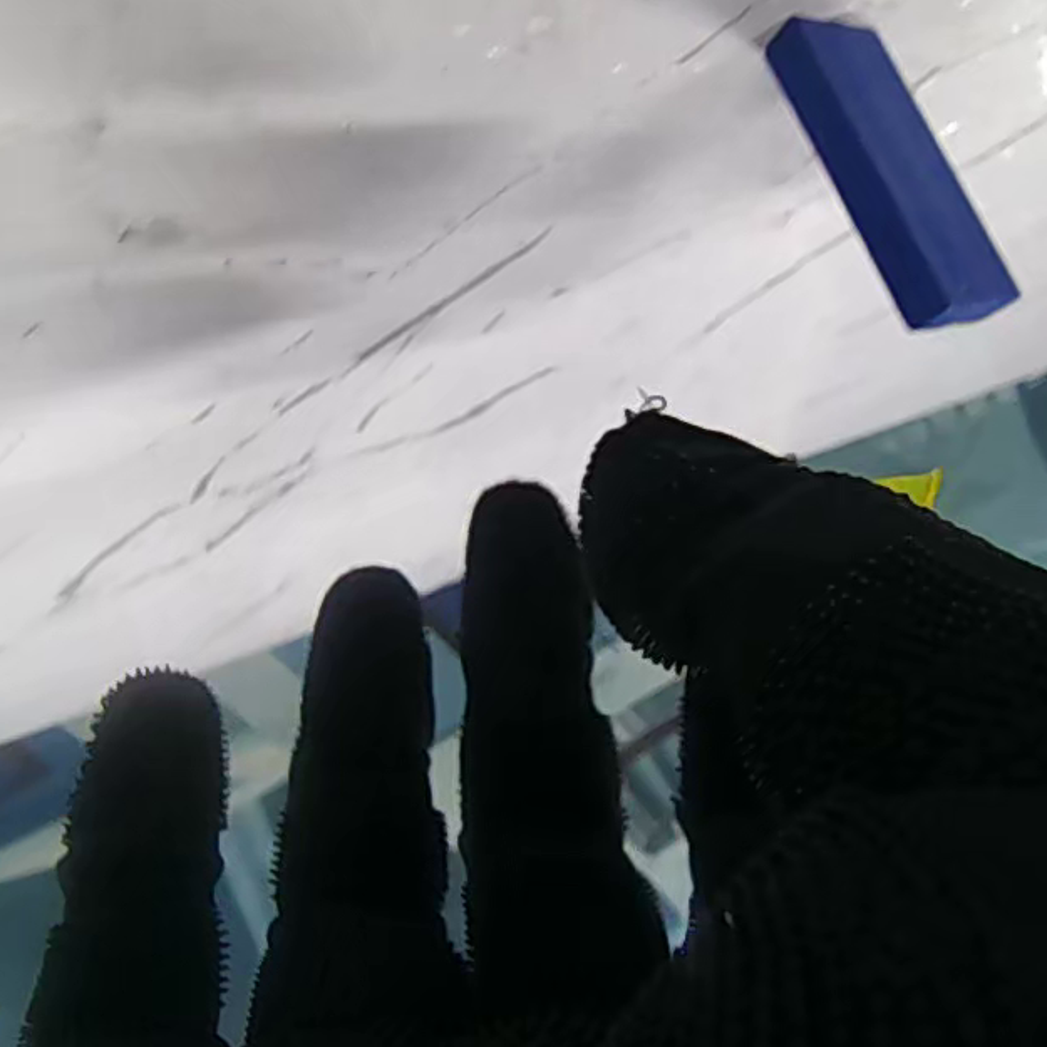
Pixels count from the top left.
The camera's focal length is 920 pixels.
the blue domino maximum length: 4.4 cm
the blue domino observed depth: 11.2 cm
